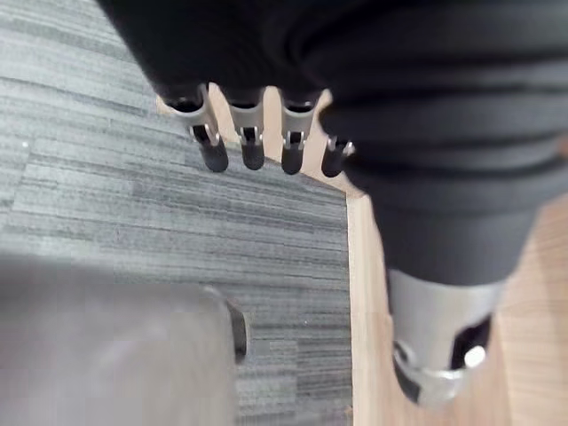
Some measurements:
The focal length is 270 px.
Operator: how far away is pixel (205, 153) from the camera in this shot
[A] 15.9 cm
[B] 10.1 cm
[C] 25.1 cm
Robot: A
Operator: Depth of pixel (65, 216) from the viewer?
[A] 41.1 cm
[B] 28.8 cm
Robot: A
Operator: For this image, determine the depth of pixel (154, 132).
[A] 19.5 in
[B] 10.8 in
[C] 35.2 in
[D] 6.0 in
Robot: A
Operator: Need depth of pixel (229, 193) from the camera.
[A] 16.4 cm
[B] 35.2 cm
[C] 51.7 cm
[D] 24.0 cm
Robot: C
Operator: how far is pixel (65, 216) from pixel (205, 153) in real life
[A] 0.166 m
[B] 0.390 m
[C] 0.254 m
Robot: B
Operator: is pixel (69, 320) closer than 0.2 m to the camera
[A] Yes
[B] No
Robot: A
